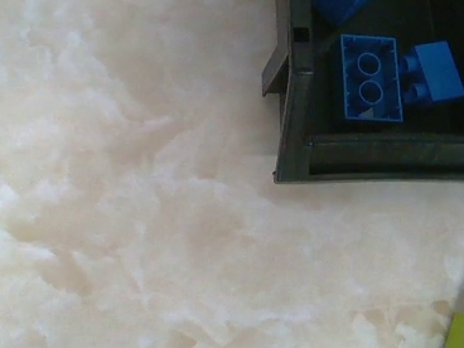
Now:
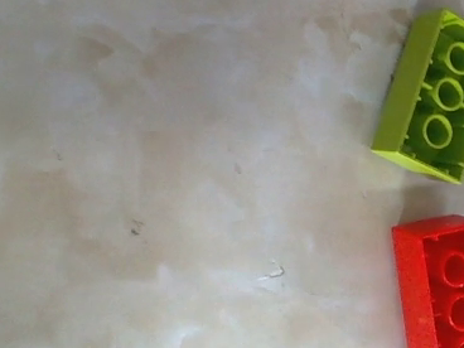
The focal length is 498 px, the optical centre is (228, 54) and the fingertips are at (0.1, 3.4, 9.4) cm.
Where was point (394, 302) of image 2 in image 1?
out of view
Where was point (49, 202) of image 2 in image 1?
out of view
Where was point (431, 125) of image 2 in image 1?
out of view
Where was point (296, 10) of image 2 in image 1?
[348, 304]
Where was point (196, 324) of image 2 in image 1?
out of view
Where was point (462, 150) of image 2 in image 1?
out of view
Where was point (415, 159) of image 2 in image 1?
out of view
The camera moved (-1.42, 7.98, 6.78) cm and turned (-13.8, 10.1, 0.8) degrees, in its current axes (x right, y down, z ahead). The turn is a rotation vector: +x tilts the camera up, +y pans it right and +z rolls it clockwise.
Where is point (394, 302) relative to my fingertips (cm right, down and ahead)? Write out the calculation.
Same point in image 1: out of view, so can't triangulate
Estimated depth ≈ 20.2 cm
Right of the camera ≈ 6.8 cm
Down from the camera ≈ 10.2 cm
Offset = (right, down, depth) − fingertips = (6.8, 10.2, 20.2) − (0.1, 3.4, 9.4) = (6.7, 6.8, 10.8) cm
Would the fingertips close on that exact spot? no
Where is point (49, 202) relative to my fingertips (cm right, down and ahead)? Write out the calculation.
Same point in image 1: out of view, so can't triangulate
Estimated depth ≈ 17.3 cm
Right of the camera = (x − centre x) × depth / focal length = (49 − 228) × 17.3 / 498 = -6.2 cm
Down from the camera = (y − centre y) × depth / focal length = (202 − 54) × 17.3 / 498 = 5.1 cm
Offset = (right, down, depth) − fingertips = (-6.2, 5.1, 17.3) − (0.1, 3.4, 9.4) = (-6.3, 1.7, 7.9) cm
Would the fingertips close on that exact spot? no
